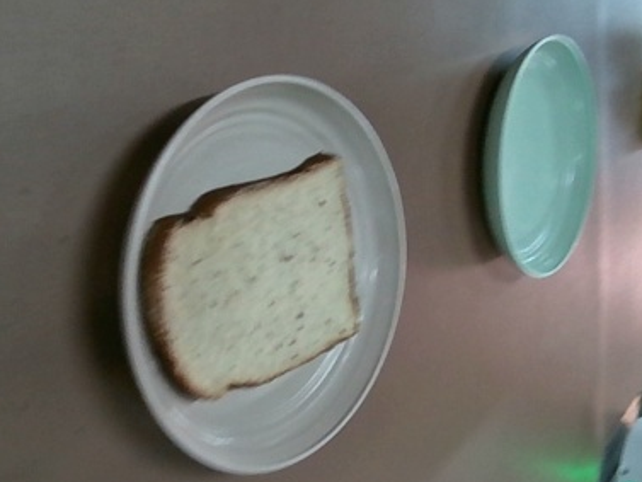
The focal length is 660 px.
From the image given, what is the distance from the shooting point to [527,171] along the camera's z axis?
1.965ft

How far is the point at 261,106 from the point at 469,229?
0.255 meters

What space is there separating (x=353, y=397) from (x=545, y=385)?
37.0cm

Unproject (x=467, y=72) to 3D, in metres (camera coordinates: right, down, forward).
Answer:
(0.108, -0.124, 0.511)

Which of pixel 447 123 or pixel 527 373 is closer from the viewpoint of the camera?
pixel 447 123

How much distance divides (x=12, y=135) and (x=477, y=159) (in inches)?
14.72

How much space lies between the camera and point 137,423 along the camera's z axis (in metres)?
0.295

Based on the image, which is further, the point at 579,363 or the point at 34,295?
the point at 579,363

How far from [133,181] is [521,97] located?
39.0 centimetres

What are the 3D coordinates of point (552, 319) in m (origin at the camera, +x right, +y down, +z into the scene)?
(0.236, 0.081, 0.686)

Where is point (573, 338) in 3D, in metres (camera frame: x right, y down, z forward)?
(0.276, 0.108, 0.736)

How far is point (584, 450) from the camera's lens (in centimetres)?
80.2

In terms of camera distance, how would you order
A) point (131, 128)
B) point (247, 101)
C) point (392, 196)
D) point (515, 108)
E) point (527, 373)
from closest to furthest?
1. point (131, 128)
2. point (247, 101)
3. point (392, 196)
4. point (515, 108)
5. point (527, 373)

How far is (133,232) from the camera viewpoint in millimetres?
268

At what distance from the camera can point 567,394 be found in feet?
2.432

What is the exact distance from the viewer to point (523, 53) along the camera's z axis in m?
0.540

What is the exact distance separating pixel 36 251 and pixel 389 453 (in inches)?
11.93

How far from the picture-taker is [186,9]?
1.005 ft

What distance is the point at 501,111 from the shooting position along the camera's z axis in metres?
0.517

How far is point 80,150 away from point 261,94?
9.3cm

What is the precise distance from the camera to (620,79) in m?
0.786

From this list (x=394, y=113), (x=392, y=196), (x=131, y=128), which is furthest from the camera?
(x=394, y=113)

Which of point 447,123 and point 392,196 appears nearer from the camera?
point 392,196
